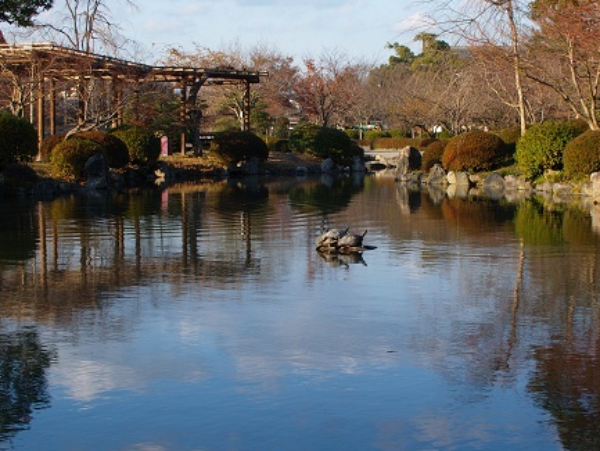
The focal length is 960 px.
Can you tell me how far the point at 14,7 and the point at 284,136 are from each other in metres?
20.0

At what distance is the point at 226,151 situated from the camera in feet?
128

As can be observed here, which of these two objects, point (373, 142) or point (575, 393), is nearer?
point (575, 393)

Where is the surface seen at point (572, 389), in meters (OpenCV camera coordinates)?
(1.87, 1.12, 6.50)

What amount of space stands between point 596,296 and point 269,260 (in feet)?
15.3

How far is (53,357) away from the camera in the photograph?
24.5ft

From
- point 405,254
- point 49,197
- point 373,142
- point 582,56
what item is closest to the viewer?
point 405,254

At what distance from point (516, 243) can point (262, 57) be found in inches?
1935

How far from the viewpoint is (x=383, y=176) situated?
40412mm

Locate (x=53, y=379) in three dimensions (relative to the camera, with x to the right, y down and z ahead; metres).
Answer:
(-1.75, 1.09, 6.85)

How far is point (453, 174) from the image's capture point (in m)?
33.0

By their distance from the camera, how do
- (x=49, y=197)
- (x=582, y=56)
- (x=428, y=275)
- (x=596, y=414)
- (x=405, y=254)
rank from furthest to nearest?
(x=582, y=56), (x=49, y=197), (x=405, y=254), (x=428, y=275), (x=596, y=414)

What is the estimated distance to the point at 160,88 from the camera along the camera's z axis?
39.6 meters

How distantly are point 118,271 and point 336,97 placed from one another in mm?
51468

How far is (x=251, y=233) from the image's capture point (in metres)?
16.4

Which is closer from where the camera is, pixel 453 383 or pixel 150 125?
pixel 453 383

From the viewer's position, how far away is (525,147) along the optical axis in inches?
1177

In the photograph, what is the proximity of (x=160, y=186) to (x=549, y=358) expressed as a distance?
24.8 metres

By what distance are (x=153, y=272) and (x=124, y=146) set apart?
2095 cm

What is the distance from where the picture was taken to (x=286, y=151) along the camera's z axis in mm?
46405

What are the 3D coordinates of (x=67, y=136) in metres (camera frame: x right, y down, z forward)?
(-7.59, -2.89, 31.46)

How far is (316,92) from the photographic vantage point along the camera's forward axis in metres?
61.2

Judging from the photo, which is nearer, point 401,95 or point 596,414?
point 596,414
